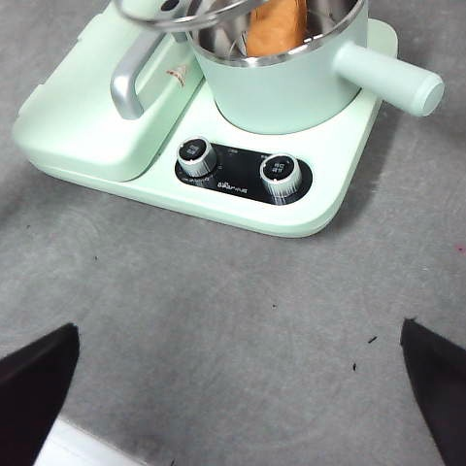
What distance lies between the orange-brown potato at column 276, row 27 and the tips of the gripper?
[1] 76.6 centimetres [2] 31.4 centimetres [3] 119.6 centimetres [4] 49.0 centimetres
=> 2
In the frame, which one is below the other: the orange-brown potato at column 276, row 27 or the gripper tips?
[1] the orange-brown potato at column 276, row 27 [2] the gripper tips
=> 2
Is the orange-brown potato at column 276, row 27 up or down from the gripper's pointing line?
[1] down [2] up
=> 2
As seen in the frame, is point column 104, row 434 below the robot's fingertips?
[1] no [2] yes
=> 2
